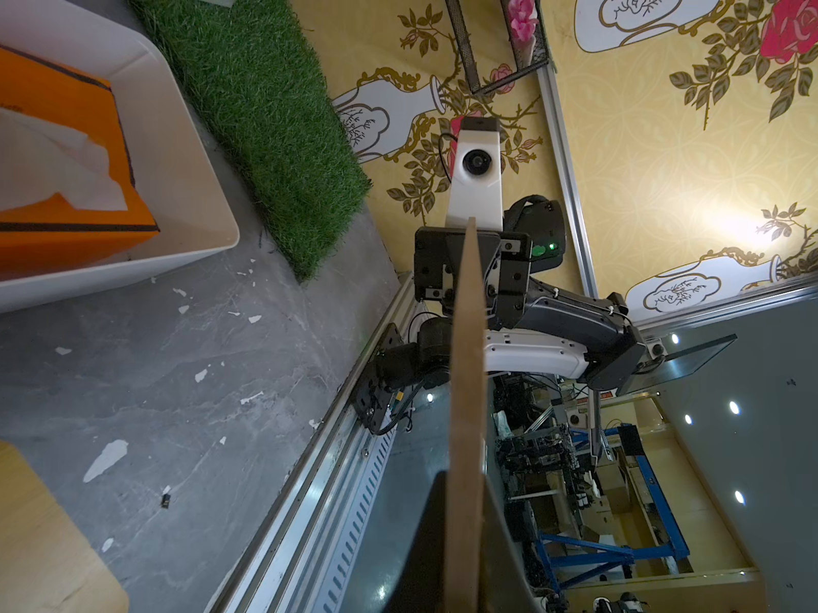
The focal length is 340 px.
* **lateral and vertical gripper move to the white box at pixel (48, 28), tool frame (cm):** 20.6 to the left, 12.3 up
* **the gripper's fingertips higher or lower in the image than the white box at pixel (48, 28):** lower
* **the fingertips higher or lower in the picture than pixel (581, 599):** higher
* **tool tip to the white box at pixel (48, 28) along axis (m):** 0.150
